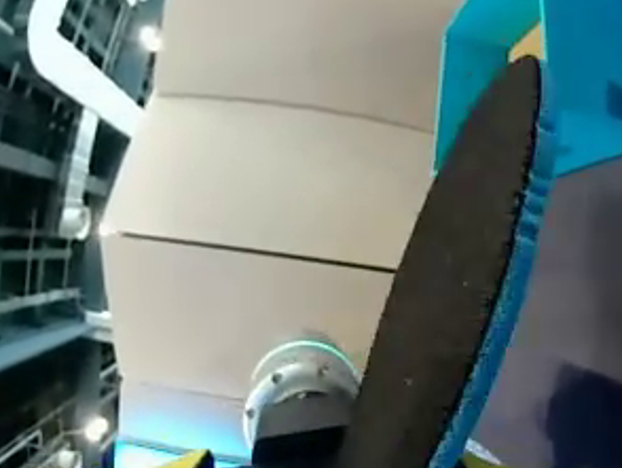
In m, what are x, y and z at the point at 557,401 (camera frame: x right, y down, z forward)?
(0.313, 0.204, 0.474)

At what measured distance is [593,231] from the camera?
467 millimetres

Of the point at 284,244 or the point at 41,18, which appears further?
the point at 41,18

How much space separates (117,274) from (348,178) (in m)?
1.023

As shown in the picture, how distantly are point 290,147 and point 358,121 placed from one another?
1.106 feet

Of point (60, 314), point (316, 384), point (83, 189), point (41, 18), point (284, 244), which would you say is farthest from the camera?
point (60, 314)

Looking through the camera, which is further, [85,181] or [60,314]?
[60,314]

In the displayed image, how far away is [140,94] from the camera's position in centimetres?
589.0

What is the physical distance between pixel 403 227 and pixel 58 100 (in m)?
5.607

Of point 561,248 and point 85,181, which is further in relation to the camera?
point 85,181

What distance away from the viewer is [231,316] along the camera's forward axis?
175.7 cm

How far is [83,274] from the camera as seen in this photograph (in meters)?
6.344

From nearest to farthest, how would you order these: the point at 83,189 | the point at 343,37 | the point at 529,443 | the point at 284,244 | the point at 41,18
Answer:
the point at 529,443 < the point at 284,244 < the point at 343,37 < the point at 41,18 < the point at 83,189

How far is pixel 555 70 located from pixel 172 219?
4.998 ft

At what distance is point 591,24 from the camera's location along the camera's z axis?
0.386m

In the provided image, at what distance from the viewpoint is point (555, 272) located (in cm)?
54.2

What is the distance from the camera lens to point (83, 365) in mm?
6600

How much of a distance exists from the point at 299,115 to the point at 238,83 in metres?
0.318

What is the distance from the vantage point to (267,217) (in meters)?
1.722

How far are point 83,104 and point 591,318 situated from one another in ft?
20.317

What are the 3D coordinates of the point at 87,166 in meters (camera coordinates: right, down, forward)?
(-3.124, -1.026, 5.680)

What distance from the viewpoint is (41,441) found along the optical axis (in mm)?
5579

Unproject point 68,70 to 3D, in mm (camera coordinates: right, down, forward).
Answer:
(-2850, -2008, 4484)
